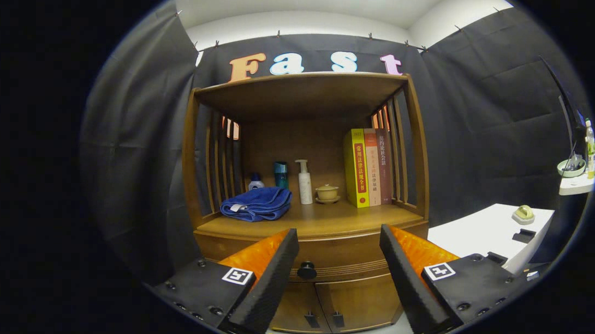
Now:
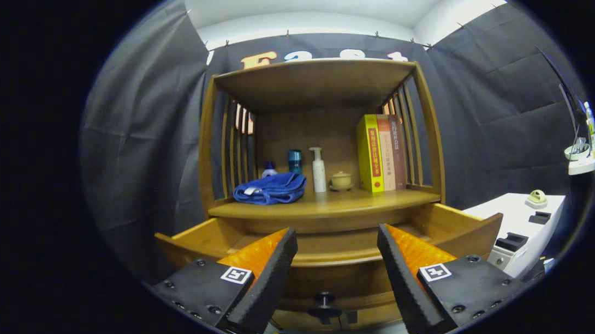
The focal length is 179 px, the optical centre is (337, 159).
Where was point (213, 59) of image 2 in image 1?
[202, 60]
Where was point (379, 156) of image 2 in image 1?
[365, 172]
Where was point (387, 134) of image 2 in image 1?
[374, 150]
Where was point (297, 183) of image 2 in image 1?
[282, 199]
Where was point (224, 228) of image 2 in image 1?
[212, 245]
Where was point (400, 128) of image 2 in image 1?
[388, 142]
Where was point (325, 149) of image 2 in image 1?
[311, 160]
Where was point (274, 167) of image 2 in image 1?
[260, 178]
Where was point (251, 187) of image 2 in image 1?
[237, 204]
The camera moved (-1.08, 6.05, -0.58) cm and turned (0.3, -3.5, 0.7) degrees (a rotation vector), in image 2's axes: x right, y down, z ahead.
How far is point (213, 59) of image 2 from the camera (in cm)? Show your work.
Same point in image 1: (202, 60)
Lens distortion: too large to triangulate
Estimated depth ≈ 124.3 cm
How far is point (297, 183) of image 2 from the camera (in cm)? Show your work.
Same point in image 1: (282, 199)
Lens distortion: too large to triangulate
Estimated depth ≈ 51.7 cm
